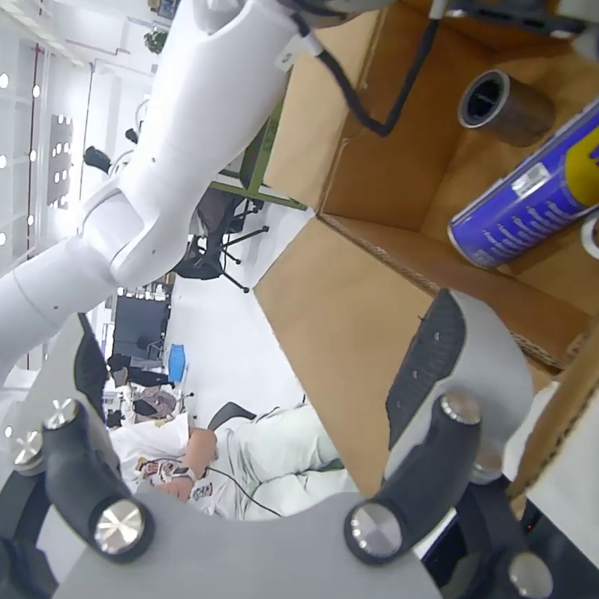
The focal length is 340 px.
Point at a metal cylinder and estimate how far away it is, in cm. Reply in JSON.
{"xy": [517, 111], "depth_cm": 28.0}
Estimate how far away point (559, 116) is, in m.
0.286
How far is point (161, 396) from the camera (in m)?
3.784
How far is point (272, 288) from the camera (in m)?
0.404
